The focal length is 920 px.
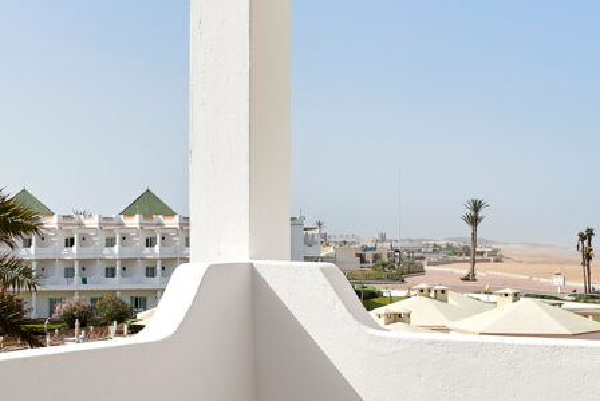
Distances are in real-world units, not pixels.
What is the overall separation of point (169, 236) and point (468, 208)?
69.7 feet

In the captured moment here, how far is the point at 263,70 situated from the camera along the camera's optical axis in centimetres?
327

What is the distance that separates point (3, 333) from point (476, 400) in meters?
4.36

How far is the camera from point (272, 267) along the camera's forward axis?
3036 millimetres

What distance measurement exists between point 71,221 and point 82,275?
11.8 ft

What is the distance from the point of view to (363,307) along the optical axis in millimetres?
2890

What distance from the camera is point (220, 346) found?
2.89 metres

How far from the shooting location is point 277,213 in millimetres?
3311

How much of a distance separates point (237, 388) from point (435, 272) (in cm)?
3373

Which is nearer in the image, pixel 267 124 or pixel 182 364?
pixel 182 364

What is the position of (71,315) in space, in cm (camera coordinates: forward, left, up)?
(1809, 443, -226)

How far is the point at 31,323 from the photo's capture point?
20.3 ft

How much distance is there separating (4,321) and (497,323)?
879 cm

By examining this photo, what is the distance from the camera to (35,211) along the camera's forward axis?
20.3 ft

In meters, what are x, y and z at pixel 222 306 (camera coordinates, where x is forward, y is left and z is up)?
(2.92, 0.24, -0.34)

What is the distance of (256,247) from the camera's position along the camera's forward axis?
3.18 m

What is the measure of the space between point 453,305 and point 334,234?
14.7 m

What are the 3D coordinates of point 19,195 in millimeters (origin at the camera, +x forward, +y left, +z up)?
(5977, 1768, 23)

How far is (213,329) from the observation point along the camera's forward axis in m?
2.86
